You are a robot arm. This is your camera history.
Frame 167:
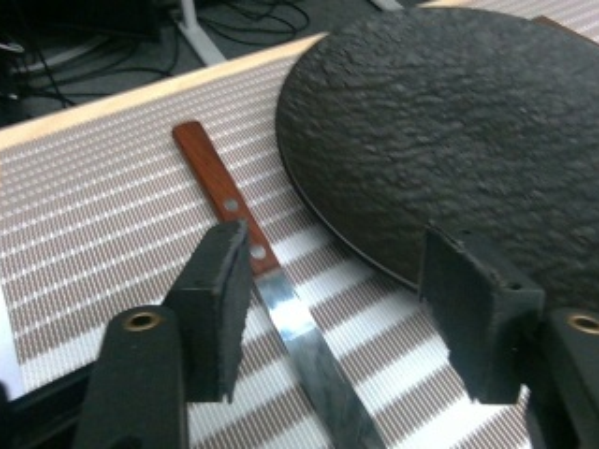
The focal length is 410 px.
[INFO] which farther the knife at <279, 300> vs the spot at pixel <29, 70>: The spot at pixel <29, 70>.
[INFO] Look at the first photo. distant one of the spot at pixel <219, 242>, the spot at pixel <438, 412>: The spot at pixel <438, 412>.
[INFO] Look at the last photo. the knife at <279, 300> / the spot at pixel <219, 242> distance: 3.1in.
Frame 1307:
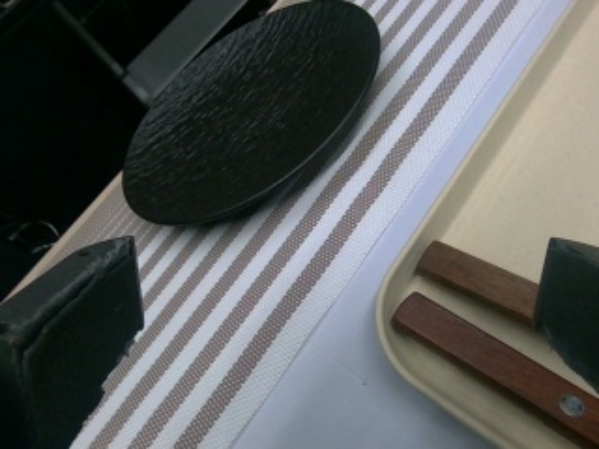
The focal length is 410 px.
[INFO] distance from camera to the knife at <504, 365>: 5.1in.
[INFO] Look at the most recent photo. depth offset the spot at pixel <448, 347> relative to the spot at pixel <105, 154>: -43.8in.
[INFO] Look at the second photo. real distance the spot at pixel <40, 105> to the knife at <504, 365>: 51.4in.
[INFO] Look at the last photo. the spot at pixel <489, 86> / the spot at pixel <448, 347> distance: 5.8in.
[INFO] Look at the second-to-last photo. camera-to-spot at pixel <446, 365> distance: 6.0in.
